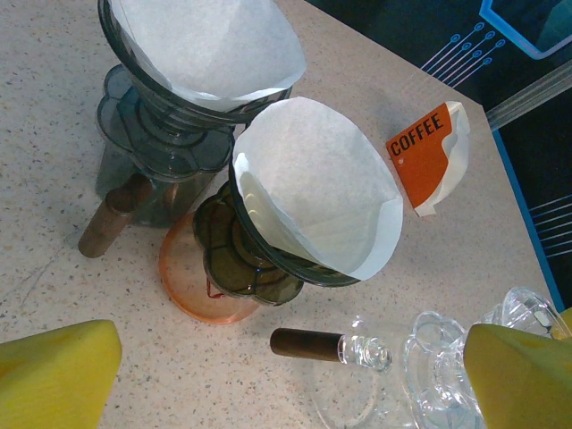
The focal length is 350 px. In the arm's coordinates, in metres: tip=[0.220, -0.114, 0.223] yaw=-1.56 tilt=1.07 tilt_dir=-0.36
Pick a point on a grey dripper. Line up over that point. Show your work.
Grey dripper: at (162, 144)
Spot straight below the gripper: (130, 375)
Offset right in the picture ~ -0.028 m, after correcting for the viewing angle (in raw pixels, the point is right of the landing spot)
Offset up in the picture ~ 0.134 m
Picture right, in the arm's axes = (cos(yaw), sin(yaw)) = (cos(-1.56), sin(-1.56)) = (0.011, -1.000)
Picture up, in the arm's axes = (-sin(yaw), cos(yaw)) = (1.000, 0.011)
Move = offset right * picture right + offset up * picture up = -0.028 * (0.011, -1.000) + 0.134 * (1.000, 0.011) = (0.134, 0.029) m
Goal = tip + move = (0.220, -0.114) + (0.134, 0.029) = (0.354, -0.085) m
Distance to move = sqrt(0.134**2 + 0.029**2) = 0.137 m
Lined up to begin with (within 0.02 m)? 0.137 >= 0.02, so no
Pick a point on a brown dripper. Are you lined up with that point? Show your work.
Brown dripper: at (246, 251)
Spot straight below the gripper: (130, 375)
Offset right in the picture ~ 0.042 m
Offset up in the picture ~ 0.076 m
Picture right, in the arm's axes = (cos(yaw), sin(yaw)) = (cos(-1.56), sin(-1.56)) = (0.011, -1.000)
Picture up, in the arm's axes = (-sin(yaw), cos(yaw)) = (1.000, 0.011)
Move = offset right * picture right + offset up * picture up = 0.042 * (0.011, -1.000) + 0.076 * (1.000, 0.011) = (0.076, -0.041) m
Goal = tip + move = (0.220, -0.114) + (0.076, -0.041) = (0.296, -0.155) m
Distance to move = sqrt(0.076**2 + (-0.041)**2) = 0.086 m
Lined up (within 0.02 m)? 0.086 >= 0.02, so no
